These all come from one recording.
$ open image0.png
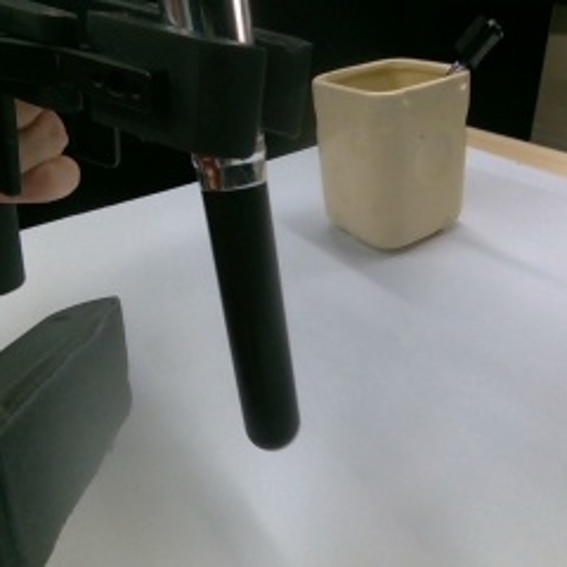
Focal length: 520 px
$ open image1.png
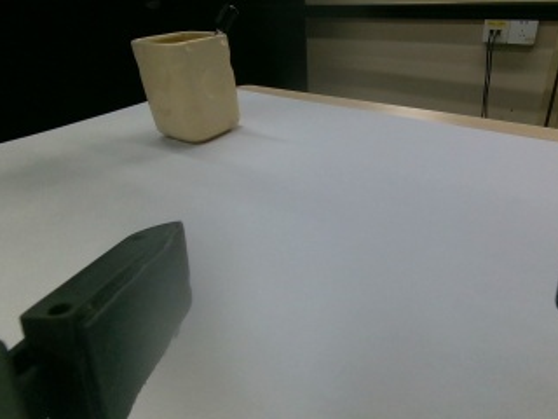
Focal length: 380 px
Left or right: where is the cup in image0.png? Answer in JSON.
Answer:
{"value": "right"}
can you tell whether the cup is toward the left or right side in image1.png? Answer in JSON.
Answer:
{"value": "left"}
